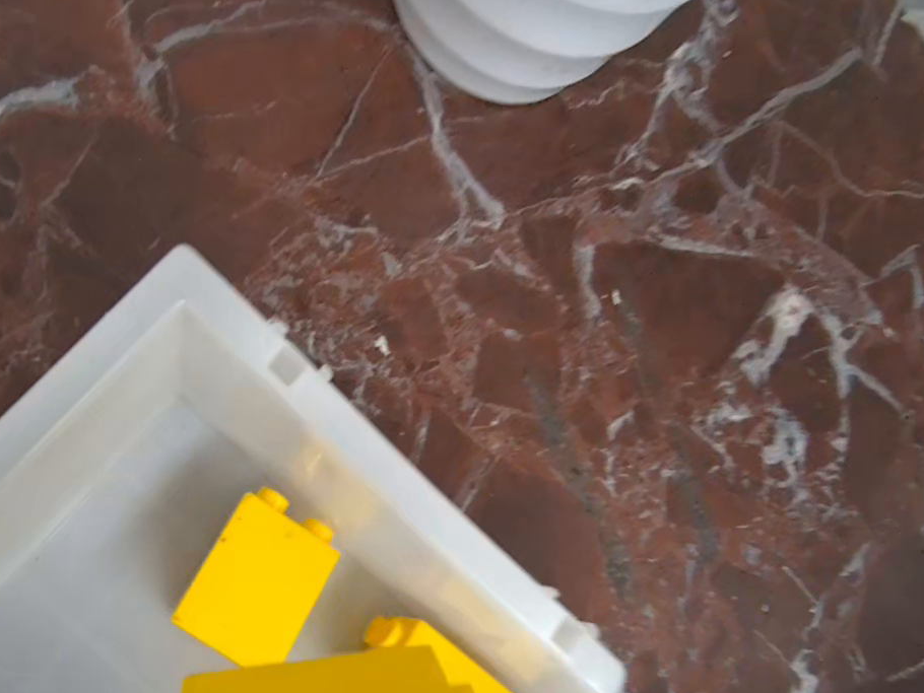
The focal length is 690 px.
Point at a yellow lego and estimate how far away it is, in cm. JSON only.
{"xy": [266, 568], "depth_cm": 19.1}
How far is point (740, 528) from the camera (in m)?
0.276
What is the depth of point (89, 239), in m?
0.227
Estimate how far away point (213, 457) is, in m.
0.223
